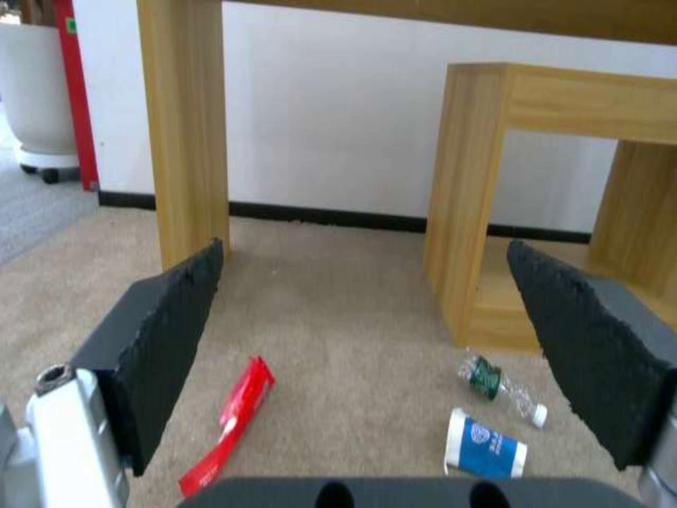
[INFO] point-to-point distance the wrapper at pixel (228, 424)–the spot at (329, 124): 36.3 inches
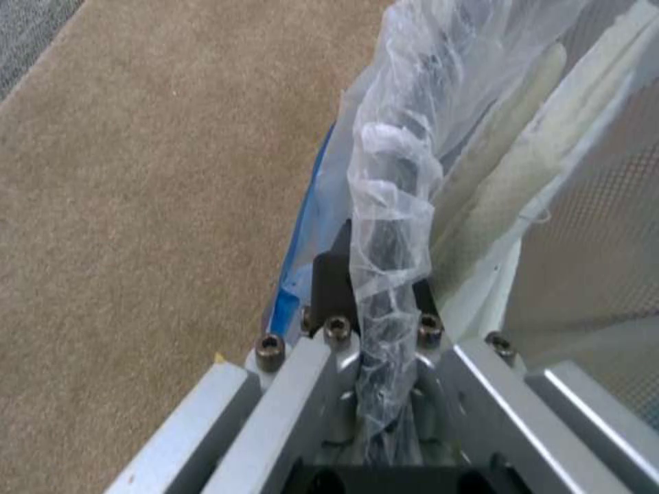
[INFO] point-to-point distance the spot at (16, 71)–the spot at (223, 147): 9.6 inches
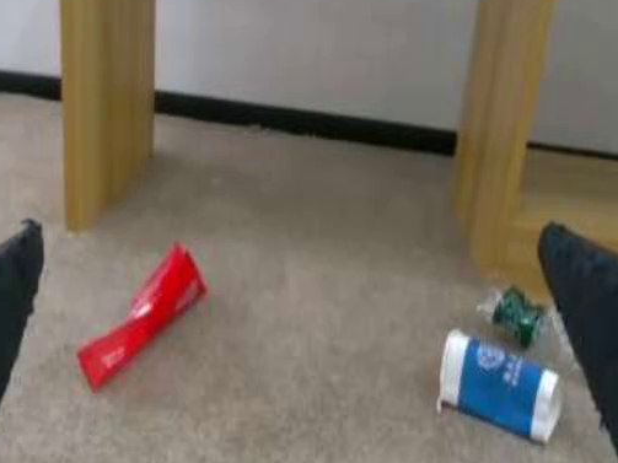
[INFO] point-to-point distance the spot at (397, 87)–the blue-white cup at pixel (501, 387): 35.5 inches
